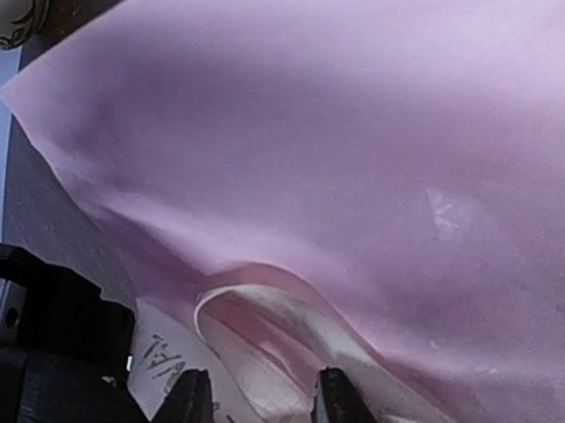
**Along the approach vector, what's the offset from the TCP to the pale pink paper at (279, 125) (cm)?**
About 1.0 centimetres

**What lateral and vertical jog brings the TCP onto the line toward the pale pink paper at (279, 125) (cm)?**
0.3 centimetres to the right and 5.8 centimetres up

